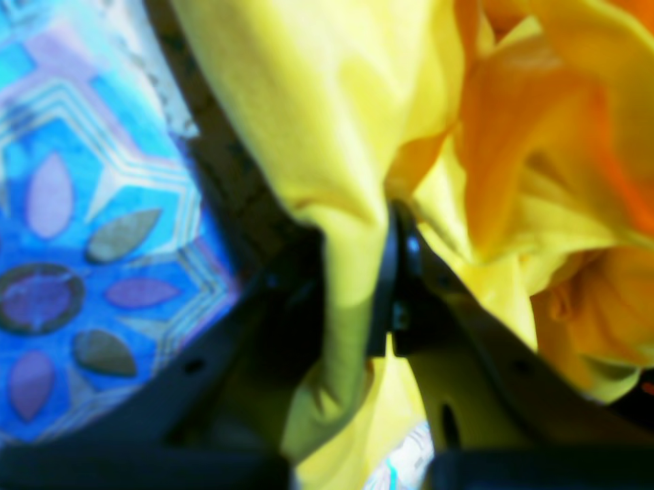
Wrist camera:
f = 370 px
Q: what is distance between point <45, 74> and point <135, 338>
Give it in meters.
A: 0.06 m
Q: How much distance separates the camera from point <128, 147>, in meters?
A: 0.09 m
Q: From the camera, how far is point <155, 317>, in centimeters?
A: 11 cm
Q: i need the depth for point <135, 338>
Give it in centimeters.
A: 10 cm
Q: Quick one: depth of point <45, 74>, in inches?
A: 3 in
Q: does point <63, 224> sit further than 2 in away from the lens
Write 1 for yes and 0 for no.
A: 1
